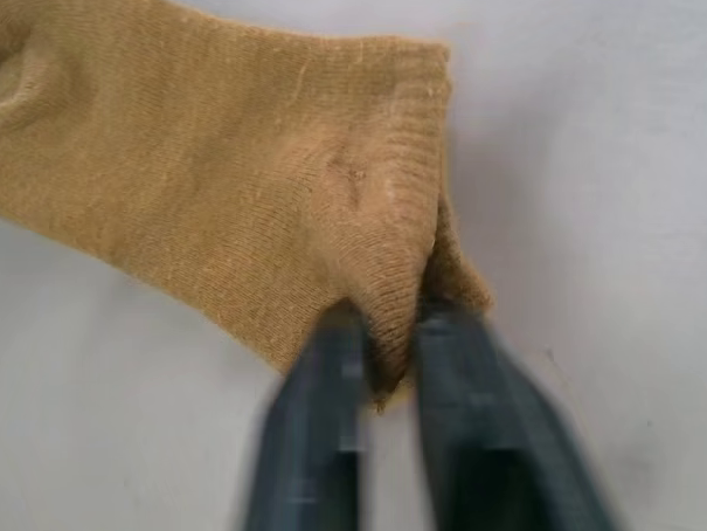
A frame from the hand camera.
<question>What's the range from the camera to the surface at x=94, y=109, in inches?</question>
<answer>4.8 in</answer>
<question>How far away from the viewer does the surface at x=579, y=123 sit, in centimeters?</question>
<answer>11.5 cm</answer>
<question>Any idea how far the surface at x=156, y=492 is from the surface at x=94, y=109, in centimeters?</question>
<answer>10.9 cm</answer>
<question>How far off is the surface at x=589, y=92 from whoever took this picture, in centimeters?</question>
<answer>11.6 cm</answer>
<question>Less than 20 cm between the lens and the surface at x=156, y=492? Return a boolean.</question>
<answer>true</answer>
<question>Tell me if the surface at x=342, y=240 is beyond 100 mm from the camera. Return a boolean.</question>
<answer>false</answer>
